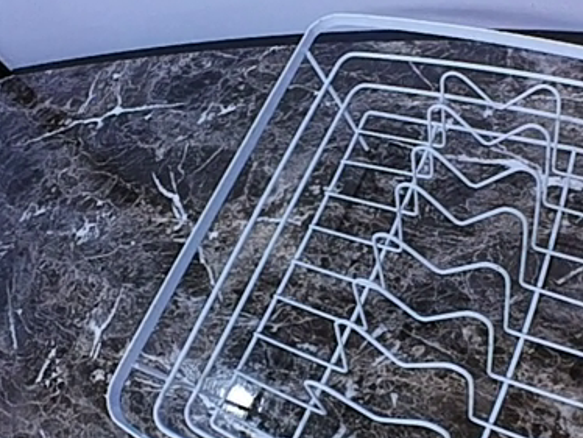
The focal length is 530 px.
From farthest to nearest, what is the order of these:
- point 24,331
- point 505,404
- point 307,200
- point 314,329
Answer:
point 24,331
point 307,200
point 314,329
point 505,404

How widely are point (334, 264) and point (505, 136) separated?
16.9 cm

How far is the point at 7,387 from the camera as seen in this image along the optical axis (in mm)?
462

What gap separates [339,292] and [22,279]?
35.4 cm

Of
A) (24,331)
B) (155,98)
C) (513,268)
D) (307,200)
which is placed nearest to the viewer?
(513,268)

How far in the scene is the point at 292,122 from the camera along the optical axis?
486mm

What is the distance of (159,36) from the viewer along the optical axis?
646 mm

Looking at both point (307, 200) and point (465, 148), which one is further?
point (307, 200)

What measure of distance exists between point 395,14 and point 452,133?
16.1 cm

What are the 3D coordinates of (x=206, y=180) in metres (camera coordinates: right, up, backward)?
(-0.079, 0.036, -0.491)

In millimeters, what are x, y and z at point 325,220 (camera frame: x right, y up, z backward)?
(26, -1, -423)

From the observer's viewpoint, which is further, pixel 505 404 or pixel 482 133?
pixel 482 133

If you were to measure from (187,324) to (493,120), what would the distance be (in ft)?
0.98

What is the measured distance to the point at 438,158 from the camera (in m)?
0.41

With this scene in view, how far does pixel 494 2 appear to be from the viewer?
1.454 feet

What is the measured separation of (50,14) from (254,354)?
568mm

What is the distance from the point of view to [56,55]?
75.3 centimetres

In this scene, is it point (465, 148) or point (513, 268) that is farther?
point (465, 148)

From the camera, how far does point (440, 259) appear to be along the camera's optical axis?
1.219 feet

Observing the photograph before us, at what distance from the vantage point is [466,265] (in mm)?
363

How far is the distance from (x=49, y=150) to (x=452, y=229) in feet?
1.63

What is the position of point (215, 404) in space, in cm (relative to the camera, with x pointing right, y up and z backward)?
(-5.5, -13.8, -37.9)

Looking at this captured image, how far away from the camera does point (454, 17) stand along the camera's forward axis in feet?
1.57
